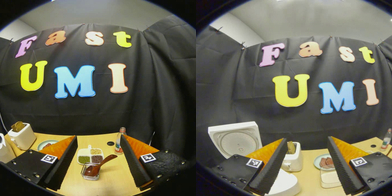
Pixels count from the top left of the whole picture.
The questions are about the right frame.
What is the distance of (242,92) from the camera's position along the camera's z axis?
3.083 feet

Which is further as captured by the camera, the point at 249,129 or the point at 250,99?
the point at 250,99

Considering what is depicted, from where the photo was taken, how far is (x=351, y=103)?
73.7 centimetres

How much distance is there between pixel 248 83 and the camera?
941 mm

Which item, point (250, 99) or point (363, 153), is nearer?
point (363, 153)

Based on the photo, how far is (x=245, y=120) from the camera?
89.9 centimetres

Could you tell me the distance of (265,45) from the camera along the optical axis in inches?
39.29

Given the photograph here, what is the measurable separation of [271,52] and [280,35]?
199.1cm

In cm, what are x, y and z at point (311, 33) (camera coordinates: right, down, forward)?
(40.7, -213.8, 197.1)

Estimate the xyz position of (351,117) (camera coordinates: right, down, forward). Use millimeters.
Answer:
(550, 211, 733)

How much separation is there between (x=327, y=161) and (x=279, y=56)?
3.990ft

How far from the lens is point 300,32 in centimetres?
199.7

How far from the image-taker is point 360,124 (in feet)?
2.32

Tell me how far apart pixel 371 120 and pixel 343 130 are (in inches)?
14.08

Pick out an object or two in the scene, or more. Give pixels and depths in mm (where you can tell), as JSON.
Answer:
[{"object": "plate", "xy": [317, 162], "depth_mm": 499}, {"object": "pale rectangular container", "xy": [329, 178]}, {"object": "white rice cooker", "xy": [282, 185]}]

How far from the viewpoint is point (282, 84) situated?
2.897 feet

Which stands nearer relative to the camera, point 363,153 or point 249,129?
point 363,153

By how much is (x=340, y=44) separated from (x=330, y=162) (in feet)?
4.30
